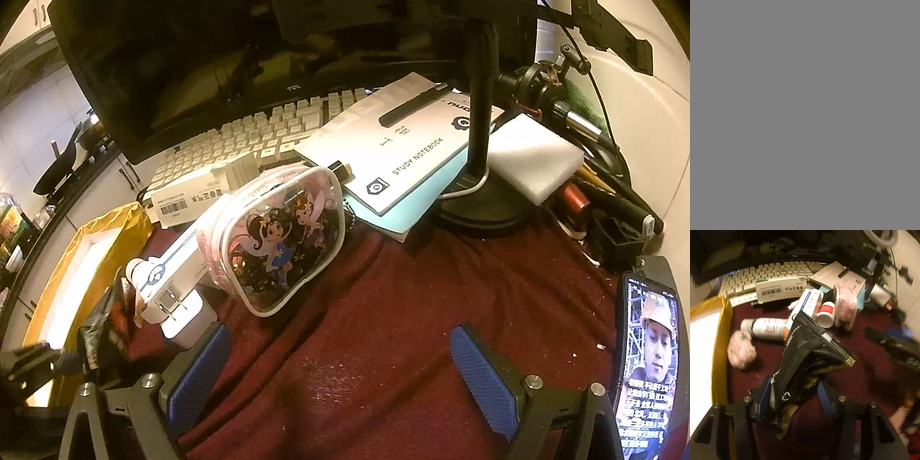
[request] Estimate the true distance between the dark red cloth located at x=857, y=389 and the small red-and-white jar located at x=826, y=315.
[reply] The dark red cloth located at x=857, y=389 and the small red-and-white jar located at x=826, y=315 are 137 mm apart.
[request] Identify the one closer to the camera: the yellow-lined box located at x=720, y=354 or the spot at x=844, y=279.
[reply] Weighing the yellow-lined box located at x=720, y=354 against the spot at x=844, y=279 for camera distance, the nearer is the yellow-lined box located at x=720, y=354.
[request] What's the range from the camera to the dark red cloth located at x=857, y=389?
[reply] The dark red cloth located at x=857, y=389 lies at roughly 154 mm from the camera.
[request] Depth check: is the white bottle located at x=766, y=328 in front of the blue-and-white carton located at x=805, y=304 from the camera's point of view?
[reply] Yes
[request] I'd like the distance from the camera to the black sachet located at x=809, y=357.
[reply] Seen from the camera, the black sachet located at x=809, y=357 lies at a depth of 86 mm.
